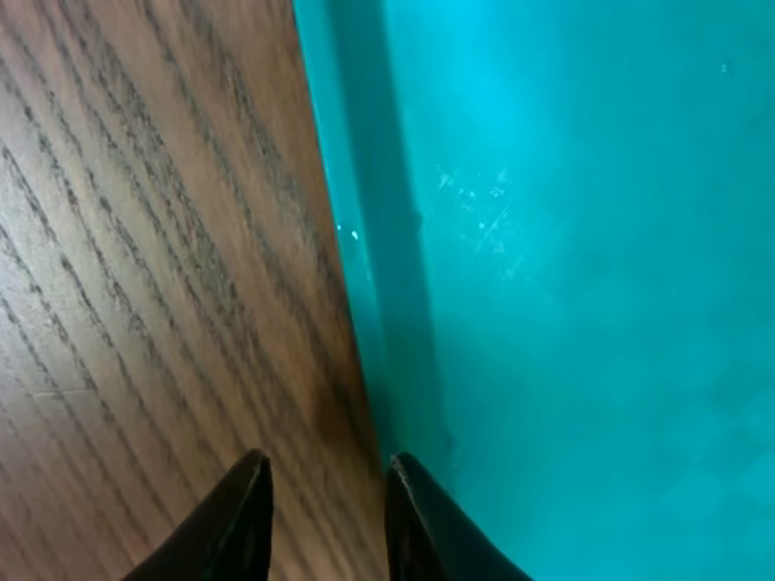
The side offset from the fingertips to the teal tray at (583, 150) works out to 5 cm to the right.
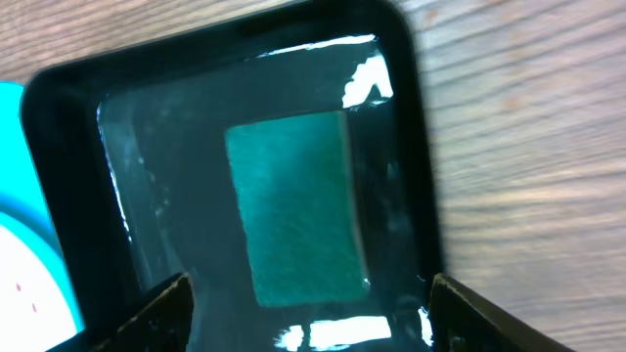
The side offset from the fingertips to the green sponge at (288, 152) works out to 1 cm to the left.
